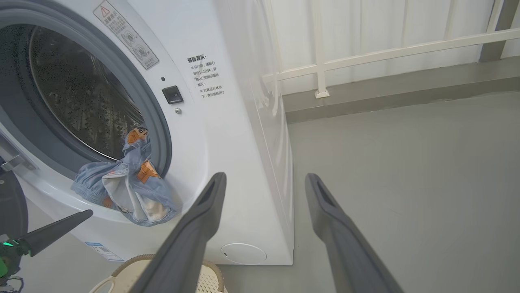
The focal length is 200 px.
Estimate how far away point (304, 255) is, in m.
0.507
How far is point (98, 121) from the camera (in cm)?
58.9
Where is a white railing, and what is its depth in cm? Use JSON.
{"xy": [289, 73], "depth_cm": 105.2}
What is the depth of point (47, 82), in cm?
42.2
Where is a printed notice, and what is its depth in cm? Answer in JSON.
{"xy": [203, 65], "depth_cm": 21.9}
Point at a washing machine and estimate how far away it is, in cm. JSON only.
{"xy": [114, 64], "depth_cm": 24.6}
